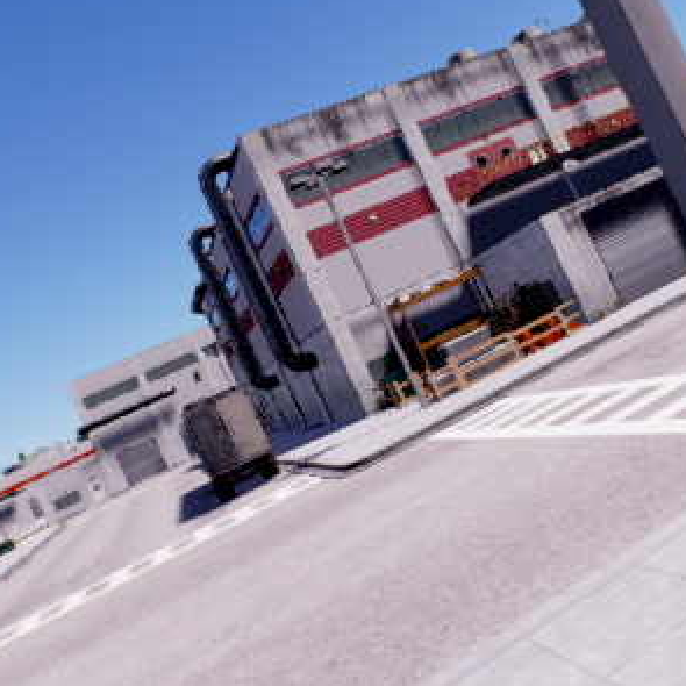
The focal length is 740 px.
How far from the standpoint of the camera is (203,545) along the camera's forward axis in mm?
22576

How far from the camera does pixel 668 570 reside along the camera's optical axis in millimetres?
6603

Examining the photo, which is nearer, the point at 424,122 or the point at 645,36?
the point at 645,36

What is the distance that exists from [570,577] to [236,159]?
112 feet

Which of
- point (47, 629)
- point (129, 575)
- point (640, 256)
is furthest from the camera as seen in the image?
point (640, 256)

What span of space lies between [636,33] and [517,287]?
3262cm

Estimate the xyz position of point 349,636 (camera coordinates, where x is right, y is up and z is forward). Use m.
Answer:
(0.12, -3.67, 9.63)

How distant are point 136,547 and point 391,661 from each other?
2377 centimetres

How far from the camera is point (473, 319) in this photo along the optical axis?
36111 millimetres

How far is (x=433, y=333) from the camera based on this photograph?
37255 millimetres

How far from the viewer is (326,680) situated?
8639 mm

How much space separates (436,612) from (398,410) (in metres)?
23.1

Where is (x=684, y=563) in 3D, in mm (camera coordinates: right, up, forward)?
(3063, -1951, 6579)

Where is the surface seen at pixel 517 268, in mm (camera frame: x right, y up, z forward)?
(8090, 3496, 33606)

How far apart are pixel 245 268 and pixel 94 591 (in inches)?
812

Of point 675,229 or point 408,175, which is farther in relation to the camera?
point 408,175

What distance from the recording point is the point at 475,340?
2900 centimetres

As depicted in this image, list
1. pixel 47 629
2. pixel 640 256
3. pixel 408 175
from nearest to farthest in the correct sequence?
pixel 47 629 < pixel 640 256 < pixel 408 175

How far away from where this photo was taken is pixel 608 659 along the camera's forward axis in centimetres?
572

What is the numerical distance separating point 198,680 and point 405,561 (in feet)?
11.0

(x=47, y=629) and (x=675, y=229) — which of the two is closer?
(x=47, y=629)

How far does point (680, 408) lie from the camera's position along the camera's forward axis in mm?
12629

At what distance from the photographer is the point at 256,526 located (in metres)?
21.3
